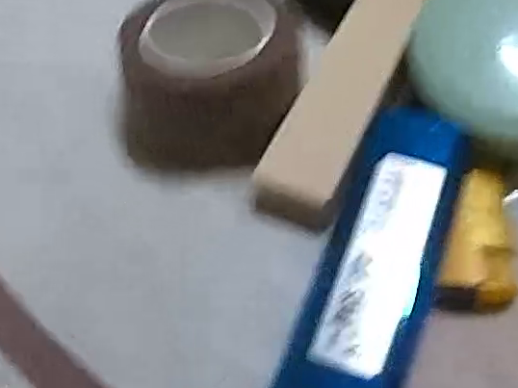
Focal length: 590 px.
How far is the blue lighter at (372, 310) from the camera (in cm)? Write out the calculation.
Real size: about 2.3 cm
Opposite edges: (309, 287), (424, 329)
Apparent size = sqrt((424 - 309)^2 + (329 - 287)^2) = 122 px
Distance = focal length * real size / apparent size = 590 * 2.3 / 122 = 11.1 cm
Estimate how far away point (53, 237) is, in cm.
12.4
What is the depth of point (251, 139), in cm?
12.8
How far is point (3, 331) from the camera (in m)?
0.113
